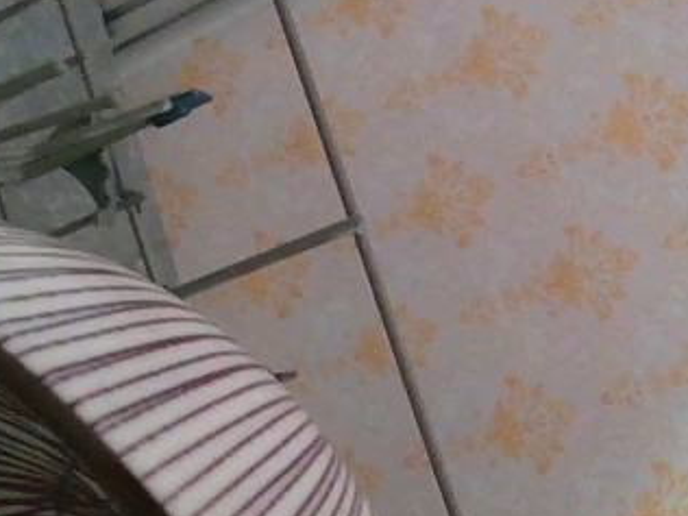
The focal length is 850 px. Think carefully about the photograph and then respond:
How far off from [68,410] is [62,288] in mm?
15

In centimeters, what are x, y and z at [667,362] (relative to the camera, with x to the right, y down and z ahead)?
(18.1, 5.8, 46.2)

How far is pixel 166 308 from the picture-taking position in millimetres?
75

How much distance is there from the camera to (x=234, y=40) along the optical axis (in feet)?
1.908

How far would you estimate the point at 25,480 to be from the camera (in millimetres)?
121

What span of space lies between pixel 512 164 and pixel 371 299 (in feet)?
0.389

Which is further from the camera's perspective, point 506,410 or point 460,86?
point 460,86

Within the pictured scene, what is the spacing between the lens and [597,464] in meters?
0.468

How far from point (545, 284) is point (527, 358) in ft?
0.146

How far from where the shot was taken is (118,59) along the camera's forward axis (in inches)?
23.47

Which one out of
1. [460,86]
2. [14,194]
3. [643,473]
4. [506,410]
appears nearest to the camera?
[14,194]

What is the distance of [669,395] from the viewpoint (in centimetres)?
45.9

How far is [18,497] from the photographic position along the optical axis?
12.3cm

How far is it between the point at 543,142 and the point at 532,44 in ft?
0.196

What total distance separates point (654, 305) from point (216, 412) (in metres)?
0.443

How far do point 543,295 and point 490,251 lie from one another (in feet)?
0.133

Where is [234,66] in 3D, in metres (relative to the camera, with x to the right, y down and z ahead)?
(-0.072, -0.126, 0.580)

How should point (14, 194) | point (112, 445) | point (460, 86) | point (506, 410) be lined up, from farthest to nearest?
1. point (460, 86)
2. point (506, 410)
3. point (14, 194)
4. point (112, 445)

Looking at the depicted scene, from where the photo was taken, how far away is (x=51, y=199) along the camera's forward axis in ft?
1.387

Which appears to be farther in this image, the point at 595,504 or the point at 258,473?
the point at 595,504

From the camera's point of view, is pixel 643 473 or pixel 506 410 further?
pixel 506 410

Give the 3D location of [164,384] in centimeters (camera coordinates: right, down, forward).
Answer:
(-1.3, 0.9, 6.2)

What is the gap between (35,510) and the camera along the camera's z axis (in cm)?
12.4
